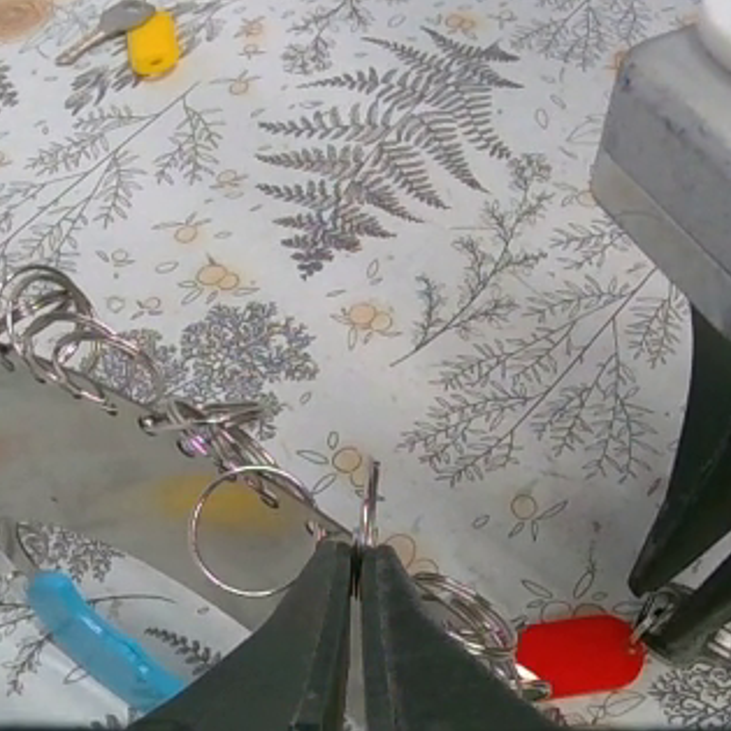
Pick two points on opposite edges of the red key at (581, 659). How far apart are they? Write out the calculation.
True size: about 2.1 cm
Edges: (575, 617), (587, 693)
Size in pixels = sqrt((587 - 575)^2 + (693 - 617)^2) = 77 px
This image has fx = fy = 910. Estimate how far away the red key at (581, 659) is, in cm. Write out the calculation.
Depth = focal length * true size / size in pixels = 910 * 2.1 / 77 = 24.8 cm
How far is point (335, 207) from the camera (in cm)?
35.2
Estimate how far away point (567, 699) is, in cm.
25.1
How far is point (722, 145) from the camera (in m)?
0.146
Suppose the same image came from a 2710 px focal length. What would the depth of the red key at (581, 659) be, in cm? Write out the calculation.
Depth = focal length * true size / size in pixels = 2710 * 2.1 / 77 = 73.9 cm
